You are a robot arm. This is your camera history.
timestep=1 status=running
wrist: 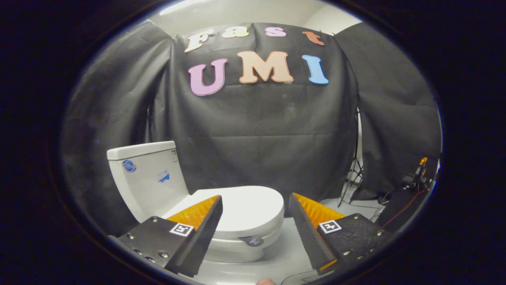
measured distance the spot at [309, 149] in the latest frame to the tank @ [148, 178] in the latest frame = 873 mm.
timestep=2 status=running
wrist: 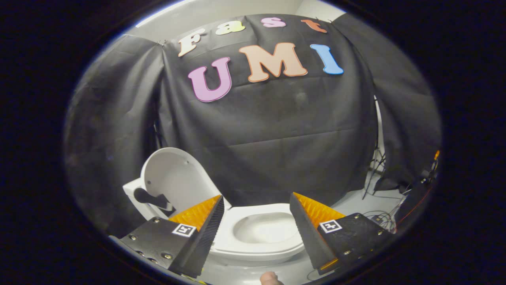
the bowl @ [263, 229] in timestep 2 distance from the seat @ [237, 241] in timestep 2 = 128 mm.
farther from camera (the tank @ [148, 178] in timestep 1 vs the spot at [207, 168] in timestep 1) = The spot at [207, 168] in timestep 1.
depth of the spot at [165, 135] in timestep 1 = 762 mm.
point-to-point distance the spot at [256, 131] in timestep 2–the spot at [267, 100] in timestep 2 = 220 mm.
